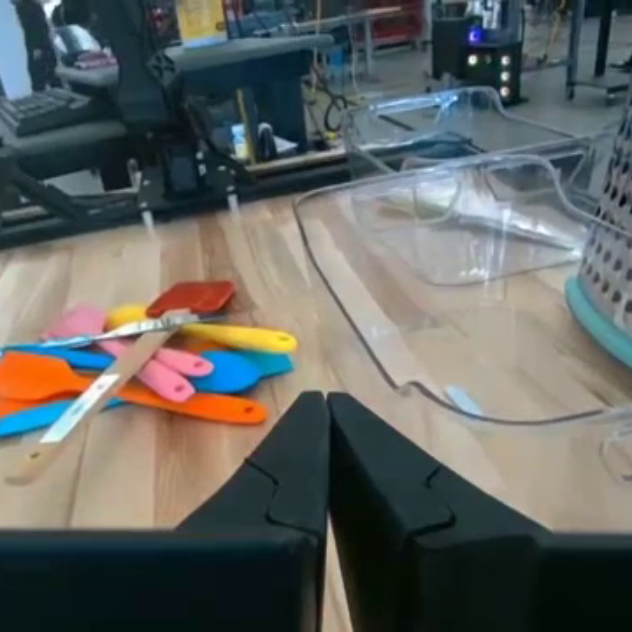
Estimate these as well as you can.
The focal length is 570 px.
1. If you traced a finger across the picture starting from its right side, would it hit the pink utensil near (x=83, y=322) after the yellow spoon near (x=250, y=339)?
yes
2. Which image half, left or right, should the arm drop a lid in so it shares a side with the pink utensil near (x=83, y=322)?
left
